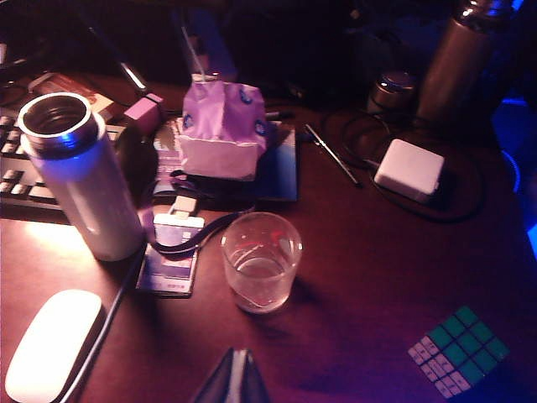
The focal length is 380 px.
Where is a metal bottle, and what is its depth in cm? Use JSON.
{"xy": [68, 146], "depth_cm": 30.9}
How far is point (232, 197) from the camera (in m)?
0.51
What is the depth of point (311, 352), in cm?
40.6
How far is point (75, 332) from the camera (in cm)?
39.0
